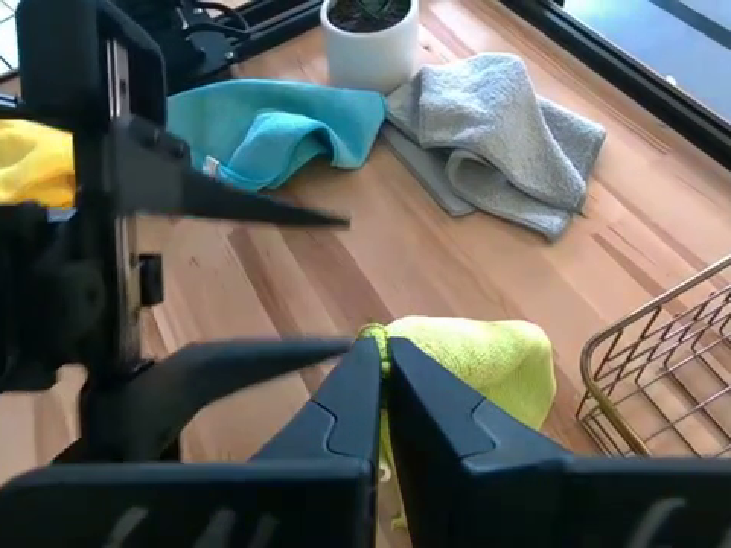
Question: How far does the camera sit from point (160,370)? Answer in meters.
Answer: 0.167 meters.

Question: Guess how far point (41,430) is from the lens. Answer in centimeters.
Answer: 37.8 centimeters.

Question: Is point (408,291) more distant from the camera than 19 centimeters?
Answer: Yes.

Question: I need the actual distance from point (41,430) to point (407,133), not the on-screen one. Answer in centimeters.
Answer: 41.3 centimeters.

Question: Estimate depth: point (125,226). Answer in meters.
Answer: 0.159 meters.

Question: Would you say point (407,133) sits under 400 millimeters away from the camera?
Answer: No.

